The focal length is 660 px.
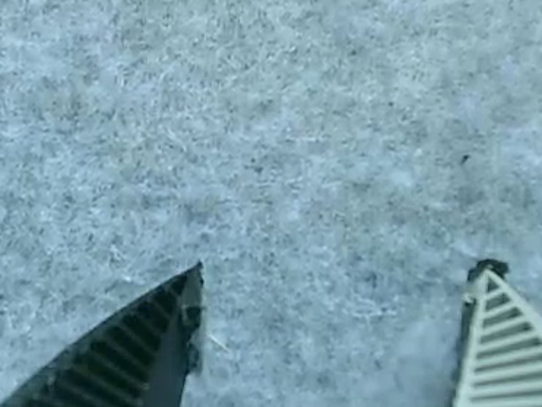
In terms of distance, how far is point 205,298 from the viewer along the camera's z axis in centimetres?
14.4

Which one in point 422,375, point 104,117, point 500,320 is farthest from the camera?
point 104,117

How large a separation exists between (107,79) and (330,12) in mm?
55

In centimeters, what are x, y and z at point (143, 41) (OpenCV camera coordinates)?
(-3.1, -3.9, 15.8)

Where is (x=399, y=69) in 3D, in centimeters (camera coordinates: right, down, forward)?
(2.8, -3.0, 14.7)

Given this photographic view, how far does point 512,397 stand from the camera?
3.81 inches

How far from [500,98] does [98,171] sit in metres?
0.090

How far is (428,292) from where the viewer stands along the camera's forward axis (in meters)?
0.138

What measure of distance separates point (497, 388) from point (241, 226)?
65 millimetres

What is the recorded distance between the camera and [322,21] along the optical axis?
152 mm

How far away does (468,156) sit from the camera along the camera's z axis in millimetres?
141

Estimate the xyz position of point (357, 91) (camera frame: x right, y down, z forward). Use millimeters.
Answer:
(19, -25, 147)

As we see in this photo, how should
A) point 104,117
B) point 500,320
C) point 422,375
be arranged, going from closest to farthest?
point 500,320
point 422,375
point 104,117

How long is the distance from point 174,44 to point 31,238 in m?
0.057

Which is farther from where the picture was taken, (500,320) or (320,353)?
(320,353)

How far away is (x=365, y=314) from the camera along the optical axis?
0.138 metres

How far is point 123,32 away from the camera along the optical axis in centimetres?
15.9

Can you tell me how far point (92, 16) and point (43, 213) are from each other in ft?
0.166

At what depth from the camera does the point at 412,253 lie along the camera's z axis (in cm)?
13.9

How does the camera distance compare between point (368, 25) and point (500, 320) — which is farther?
point (368, 25)

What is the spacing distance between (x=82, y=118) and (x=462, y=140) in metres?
0.087

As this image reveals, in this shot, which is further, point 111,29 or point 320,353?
point 111,29

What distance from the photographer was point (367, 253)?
141 mm
